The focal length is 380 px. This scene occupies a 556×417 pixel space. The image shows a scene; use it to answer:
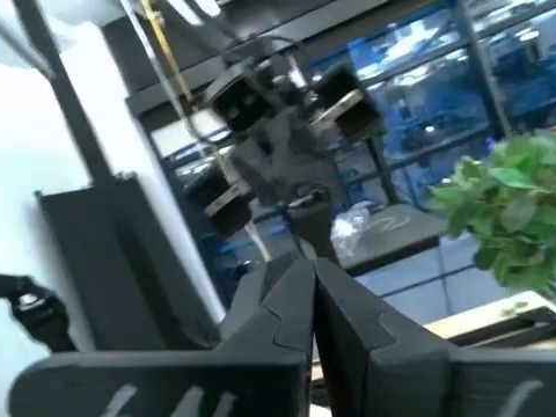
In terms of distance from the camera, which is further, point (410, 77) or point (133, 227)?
point (410, 77)

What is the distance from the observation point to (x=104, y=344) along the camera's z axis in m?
2.962

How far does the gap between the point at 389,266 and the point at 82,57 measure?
387.1 centimetres

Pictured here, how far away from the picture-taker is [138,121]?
4052 millimetres

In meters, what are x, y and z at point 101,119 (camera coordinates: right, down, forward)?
(-1.746, -0.877, 3.708)

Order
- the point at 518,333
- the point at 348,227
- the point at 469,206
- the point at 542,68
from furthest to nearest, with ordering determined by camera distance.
the point at 542,68 → the point at 348,227 → the point at 518,333 → the point at 469,206

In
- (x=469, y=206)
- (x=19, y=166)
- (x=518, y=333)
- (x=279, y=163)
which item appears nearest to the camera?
(x=279, y=163)

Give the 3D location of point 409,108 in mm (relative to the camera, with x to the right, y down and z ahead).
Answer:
(1287, -981, 3670)

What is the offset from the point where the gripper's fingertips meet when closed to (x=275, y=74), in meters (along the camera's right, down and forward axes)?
(-0.013, -0.134, 0.216)

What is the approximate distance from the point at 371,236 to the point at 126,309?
256.3 centimetres

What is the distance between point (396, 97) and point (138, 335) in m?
3.214

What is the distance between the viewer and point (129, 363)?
0.116ft

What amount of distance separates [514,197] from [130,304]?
3.321 meters

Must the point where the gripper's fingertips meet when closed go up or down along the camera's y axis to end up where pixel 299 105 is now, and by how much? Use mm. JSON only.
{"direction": "up", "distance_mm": 107}

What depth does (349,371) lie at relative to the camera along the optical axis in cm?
6.9

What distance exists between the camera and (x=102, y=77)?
3.869m

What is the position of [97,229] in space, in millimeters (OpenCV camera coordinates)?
(-1590, 189, 3313)

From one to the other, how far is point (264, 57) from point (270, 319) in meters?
0.306

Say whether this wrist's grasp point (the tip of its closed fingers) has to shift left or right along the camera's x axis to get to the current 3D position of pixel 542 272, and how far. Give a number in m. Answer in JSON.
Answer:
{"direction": "right", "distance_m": 0.280}

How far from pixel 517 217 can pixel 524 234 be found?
0.037m

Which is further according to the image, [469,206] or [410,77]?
[410,77]

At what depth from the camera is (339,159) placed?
0.328 m

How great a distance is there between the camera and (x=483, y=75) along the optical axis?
3.544 meters

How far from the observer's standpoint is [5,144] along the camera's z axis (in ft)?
9.996

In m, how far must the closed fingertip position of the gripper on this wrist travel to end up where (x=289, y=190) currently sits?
0.235

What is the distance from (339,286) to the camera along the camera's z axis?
3.35 inches

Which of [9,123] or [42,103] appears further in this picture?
[42,103]
